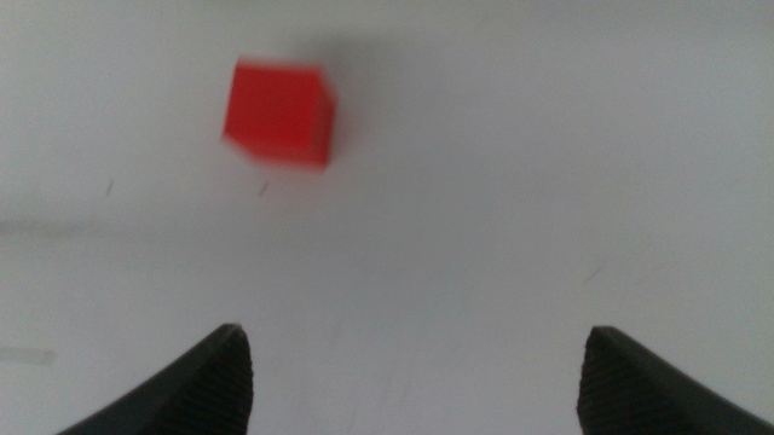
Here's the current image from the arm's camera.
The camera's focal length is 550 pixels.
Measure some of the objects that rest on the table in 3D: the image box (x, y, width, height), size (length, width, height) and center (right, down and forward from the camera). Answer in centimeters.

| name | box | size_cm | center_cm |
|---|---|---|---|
| red cube | [224, 59, 111, 108] | [4.8, 4.8, 7.0] | [-5.8, -5.7, 32.8] |

